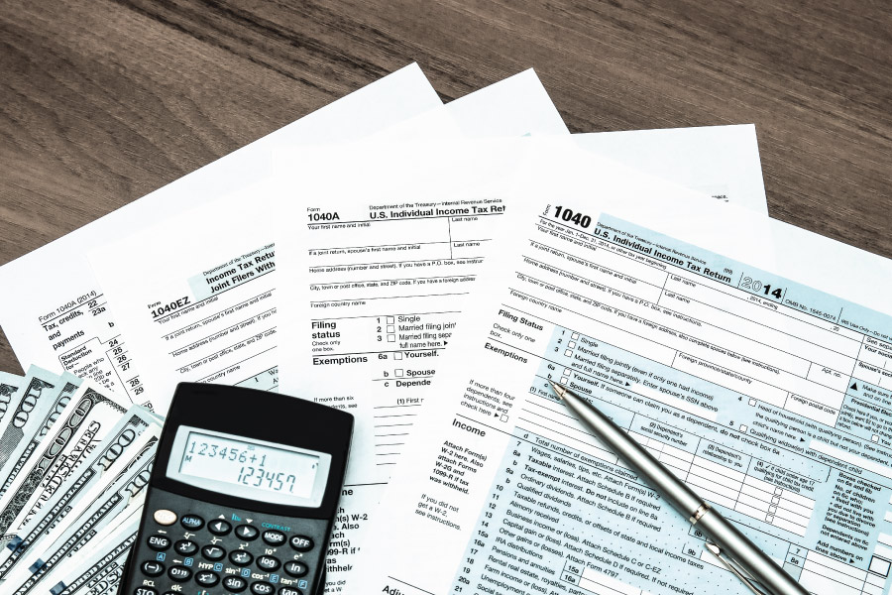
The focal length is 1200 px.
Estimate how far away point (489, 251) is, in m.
0.54
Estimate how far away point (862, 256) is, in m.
0.53
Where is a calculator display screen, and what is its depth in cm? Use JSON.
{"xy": [249, 467], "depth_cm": 50.3}
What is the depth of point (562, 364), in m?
0.53
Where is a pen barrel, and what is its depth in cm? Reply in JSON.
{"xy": [634, 456], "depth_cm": 51.3}
